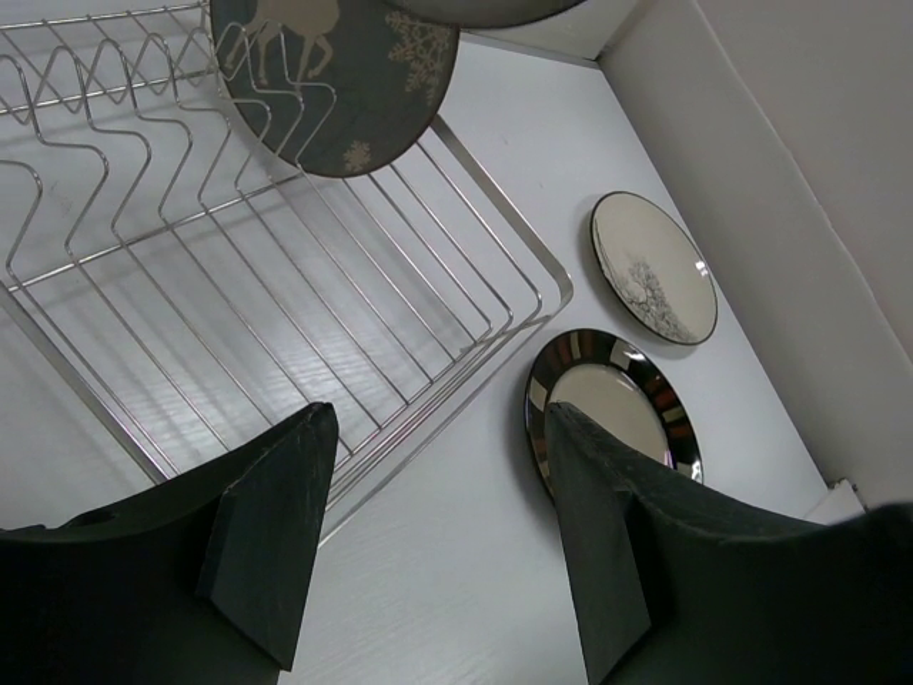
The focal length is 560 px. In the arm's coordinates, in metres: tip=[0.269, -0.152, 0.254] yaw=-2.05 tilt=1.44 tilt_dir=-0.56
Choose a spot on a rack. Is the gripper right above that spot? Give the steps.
Rack: at (214, 286)
Spot straight below the gripper: (245, 554)
Gap right in the picture ≈ -0.053 m
Gap up in the picture ≈ 0.167 m
Picture right, in the arm's axes = (cos(yaw), sin(yaw)) = (cos(-2.05), sin(-2.05)) = (-0.461, -0.887)
Picture up, in the arm's axes = (-sin(yaw), cos(yaw)) = (0.887, -0.461)
Move = gap right × picture right + gap up × picture up = -0.053 × (-0.461, -0.887) + 0.167 × (0.887, -0.461) = (0.173, -0.030) m
Target = tip + move = (0.269, -0.152) + (0.173, -0.030) = (0.442, -0.182) m
Length of the move = √(0.173² + (-0.030)²) = 0.176 m
Lined up (within 0.02 m)? 0.176 ≥ 0.02, so no
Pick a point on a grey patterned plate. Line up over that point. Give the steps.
Grey patterned plate: at (335, 72)
Spot straight below the gripper: (245, 554)
Gap right in the picture ≈ -0.016 m (measured in the arm's xy plane; from this camera angle, the point appears right of the landing spot)
Gap up in the picture ≈ 0.316 m
Picture right, in the arm's axes = (cos(yaw), sin(yaw)) = (cos(-2.05), sin(-2.05)) = (-0.461, -0.887)
Picture up, in the arm's axes = (-sin(yaw), cos(yaw)) = (0.887, -0.461)
Move = gap right × picture right + gap up × picture up = -0.016 × (-0.461, -0.887) + 0.316 × (0.887, -0.461) = (0.288, -0.131) m
Target = tip + move = (0.269, -0.152) + (0.288, -0.131) = (0.557, -0.283) m
Length of the move = √(0.288² + (-0.131)²) = 0.316 m
Lined up before the move (within 0.02 m)? 0.316 ≥ 0.02, so no
